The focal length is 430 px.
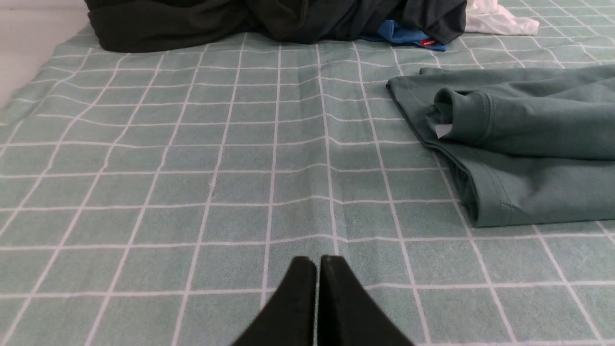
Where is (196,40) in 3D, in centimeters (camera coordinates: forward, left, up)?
(57.0, 14.9, 18.0)

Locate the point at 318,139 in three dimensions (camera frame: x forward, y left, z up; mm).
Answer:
(399, -8, 36)

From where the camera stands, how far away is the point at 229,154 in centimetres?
38.9

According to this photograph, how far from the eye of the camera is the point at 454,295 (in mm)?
272

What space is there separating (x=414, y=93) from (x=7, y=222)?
15.11 inches

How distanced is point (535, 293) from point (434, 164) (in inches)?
5.38

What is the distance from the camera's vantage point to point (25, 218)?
32.7 centimetres

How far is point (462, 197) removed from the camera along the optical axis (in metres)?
0.333

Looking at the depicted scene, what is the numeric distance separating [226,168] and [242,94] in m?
0.132

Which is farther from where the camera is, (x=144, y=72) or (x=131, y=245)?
(x=144, y=72)

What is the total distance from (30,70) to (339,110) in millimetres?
406

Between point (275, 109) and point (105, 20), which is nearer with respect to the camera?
point (275, 109)

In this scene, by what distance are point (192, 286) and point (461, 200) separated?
0.682 feet

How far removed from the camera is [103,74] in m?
0.514

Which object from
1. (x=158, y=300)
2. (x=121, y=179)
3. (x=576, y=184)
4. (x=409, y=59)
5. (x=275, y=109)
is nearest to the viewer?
(x=158, y=300)

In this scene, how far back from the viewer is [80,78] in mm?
503

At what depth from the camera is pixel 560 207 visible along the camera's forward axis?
0.306m

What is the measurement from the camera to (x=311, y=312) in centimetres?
8.7

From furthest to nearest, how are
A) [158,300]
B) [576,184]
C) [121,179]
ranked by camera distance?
1. [121,179]
2. [576,184]
3. [158,300]

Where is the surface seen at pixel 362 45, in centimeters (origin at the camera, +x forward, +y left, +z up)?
(56.9, -6.9, 17.4)

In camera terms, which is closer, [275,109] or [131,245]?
[131,245]

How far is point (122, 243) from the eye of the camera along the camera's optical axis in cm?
30.7

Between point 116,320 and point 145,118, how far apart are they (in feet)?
0.773
